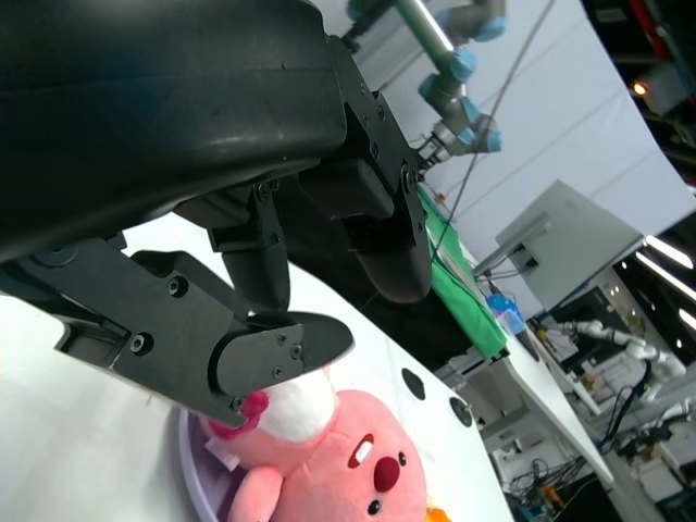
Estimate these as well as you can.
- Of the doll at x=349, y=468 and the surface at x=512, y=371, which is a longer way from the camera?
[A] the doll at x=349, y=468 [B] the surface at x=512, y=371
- B
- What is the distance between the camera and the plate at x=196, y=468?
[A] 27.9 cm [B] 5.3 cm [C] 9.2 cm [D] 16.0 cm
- A
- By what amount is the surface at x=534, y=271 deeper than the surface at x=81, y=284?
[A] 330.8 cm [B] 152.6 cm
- B
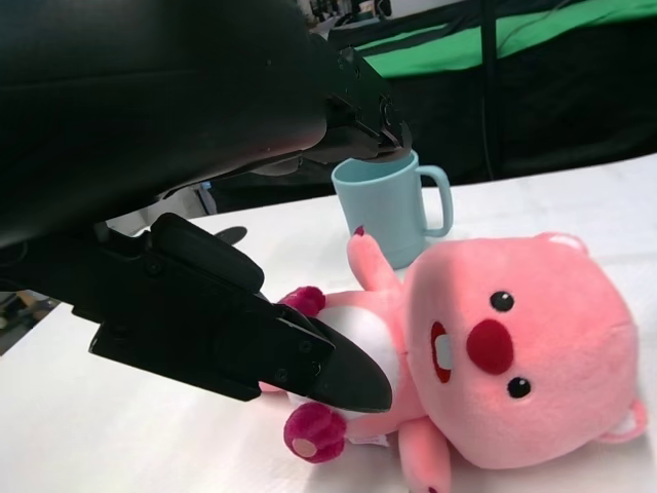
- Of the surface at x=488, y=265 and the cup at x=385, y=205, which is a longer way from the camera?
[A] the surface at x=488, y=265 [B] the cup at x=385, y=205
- B
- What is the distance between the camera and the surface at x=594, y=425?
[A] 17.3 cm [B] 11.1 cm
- A
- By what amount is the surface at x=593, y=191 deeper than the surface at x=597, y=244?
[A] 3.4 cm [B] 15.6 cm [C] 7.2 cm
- C
